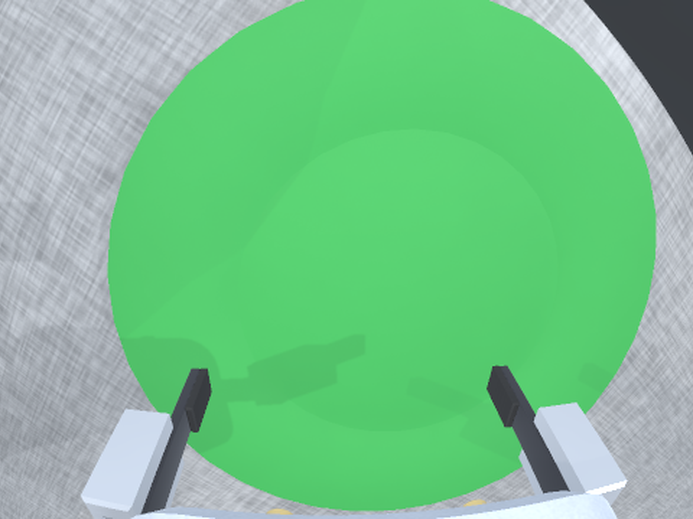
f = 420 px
What's the camera's distance to the spot at <462, 113>? Reply in plain English.
The z-distance from the camera to the spot at <462, 113> is 15.1 cm.

Where along the depth axis is the spot at <246, 300>, counting from the camera? Reply in plain English.
From the lens, the spot at <246, 300> is about 17.3 cm away.

In this picture, how far from the camera is the plate near <380, 245>? Reply in plain English.
The plate near <380, 245> sits 16.9 cm from the camera.

Estimate depth: the spot at <155, 242>. Reply in plain English.
By my estimate, the spot at <155, 242> is 15.2 cm from the camera.

Is it the spot at <609, 206> or the spot at <517, 59> that's farther from the camera? Reply in plain English.
Depth comparison of the spot at <609, 206> and the spot at <517, 59>: the farther is the spot at <609, 206>.

depth of the spot at <12, 127>
Reply in plain English.
The spot at <12, 127> appears at a camera distance of 14.1 cm.

Find the distance between the plate near <380, 245> and the spot at <517, 59>. Reply in plain English.
distance from the plate near <380, 245> to the spot at <517, 59> is roughly 9.3 cm

